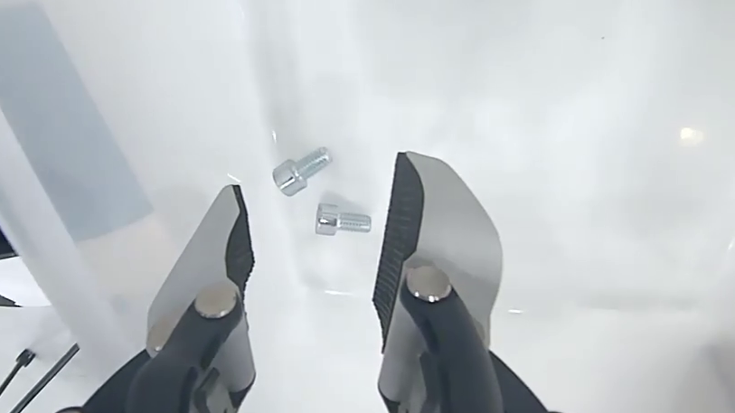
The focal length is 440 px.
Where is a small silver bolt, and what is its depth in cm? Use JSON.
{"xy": [290, 178], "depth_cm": 17.5}
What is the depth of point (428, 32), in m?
0.138
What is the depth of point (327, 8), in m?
0.140
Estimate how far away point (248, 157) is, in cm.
17.8
